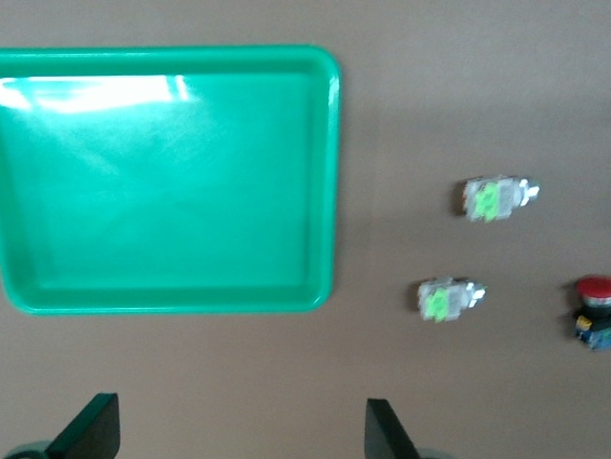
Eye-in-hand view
1. Can you tell me whether the green buttons or the green tray at (x=168, y=297) is smaller in real life?
A) the green buttons
B) the green tray
A
2. Along the horizontal axis of the image, is the green buttons left or right of the green tray at (x=168, y=297)?
A) left
B) right
B
